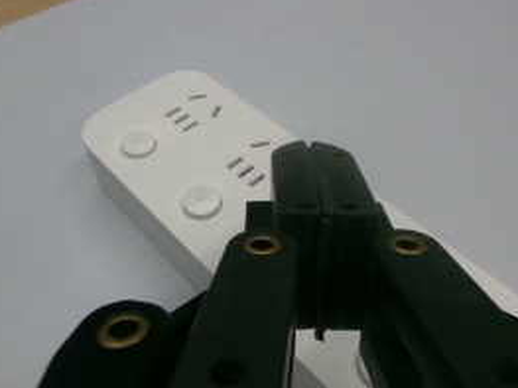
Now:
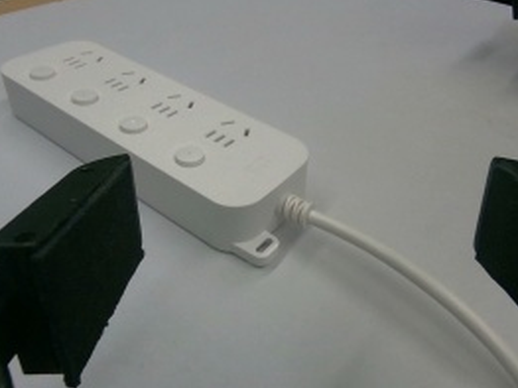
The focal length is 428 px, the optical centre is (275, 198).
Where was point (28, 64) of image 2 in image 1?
[118, 124]
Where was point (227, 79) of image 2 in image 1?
[384, 115]
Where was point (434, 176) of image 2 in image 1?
out of view
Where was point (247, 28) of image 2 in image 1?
[398, 12]
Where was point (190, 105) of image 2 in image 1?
hidden
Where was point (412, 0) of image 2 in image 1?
out of view
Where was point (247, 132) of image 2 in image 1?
hidden
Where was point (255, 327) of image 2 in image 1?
out of view
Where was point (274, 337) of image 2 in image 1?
out of view
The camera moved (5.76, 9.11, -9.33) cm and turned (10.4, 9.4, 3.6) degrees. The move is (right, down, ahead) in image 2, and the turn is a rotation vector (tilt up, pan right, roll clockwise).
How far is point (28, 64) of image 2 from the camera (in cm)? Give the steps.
Same point in image 1: (118, 124)
Lens distortion: small
Corrected for the turn = (118, 124) rotated by (-10.4, -9.4, -3.6) degrees = (33, 213)
Disparity in y = 213 − 64 = 149 px
Pixels from centre = 213 − 198 = 15 px
Depth = (focal length × move down − pixels from centre × move ahead) / disparity = (428 × 9.11 − 15 × (-9.33)) / 149 = (3899.08 − (-139.95)) / 149 = 4039.03 / 149 = 27.1 cm
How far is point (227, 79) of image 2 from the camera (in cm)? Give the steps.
Same point in image 1: (384, 115)
Lens distortion: small
Corrected for the turn = (384, 115) rotated by (-10.4, -9.4, -3.6) degrees = (307, 191)
Disparity in y = 191 − 79 = 112 px
Pixels from centre = 191 − 198 = -7 px
Depth = (focal length × move down − pixels from centre × move ahead) / disparity = (428 × 9.11 − (-7) × (-9.33)) / 112 = (3899.08 − 65.31) / 112 = 3833.77 / 112 = 34.2 cm
